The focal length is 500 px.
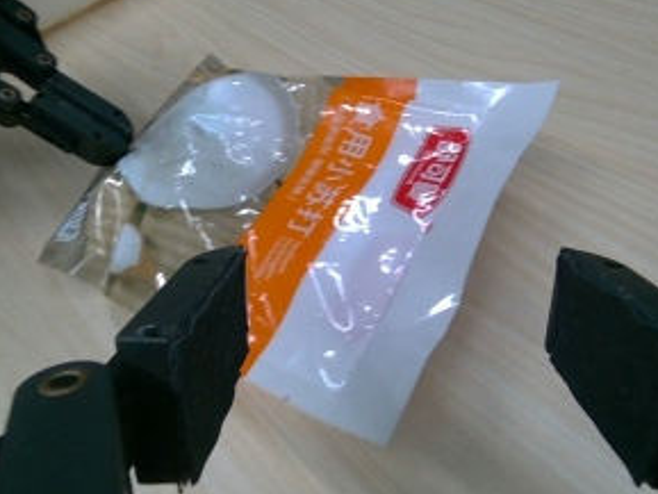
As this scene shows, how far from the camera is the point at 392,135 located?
0.213 m

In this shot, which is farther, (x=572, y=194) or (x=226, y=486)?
(x=572, y=194)

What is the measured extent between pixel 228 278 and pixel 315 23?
0.928ft

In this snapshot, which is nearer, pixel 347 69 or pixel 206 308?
pixel 206 308

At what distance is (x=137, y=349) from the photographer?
0.068 metres

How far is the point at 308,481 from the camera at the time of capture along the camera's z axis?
0.560ft

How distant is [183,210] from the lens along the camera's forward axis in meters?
0.213

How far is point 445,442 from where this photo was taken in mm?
170

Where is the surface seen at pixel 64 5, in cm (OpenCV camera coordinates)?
(-19.6, -17.9, 37.1)

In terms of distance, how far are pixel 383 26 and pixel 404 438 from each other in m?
0.250

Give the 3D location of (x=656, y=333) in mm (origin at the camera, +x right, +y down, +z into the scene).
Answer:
(47, 12, 68)

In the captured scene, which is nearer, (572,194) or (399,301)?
(399,301)

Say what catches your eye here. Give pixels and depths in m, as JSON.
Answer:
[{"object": "bag", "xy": [347, 231], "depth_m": 0.194}]

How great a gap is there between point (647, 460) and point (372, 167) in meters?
0.157

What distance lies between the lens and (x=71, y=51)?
360 mm

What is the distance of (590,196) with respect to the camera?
214 millimetres

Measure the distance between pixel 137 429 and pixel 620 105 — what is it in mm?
260

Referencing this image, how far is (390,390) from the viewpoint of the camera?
0.491ft
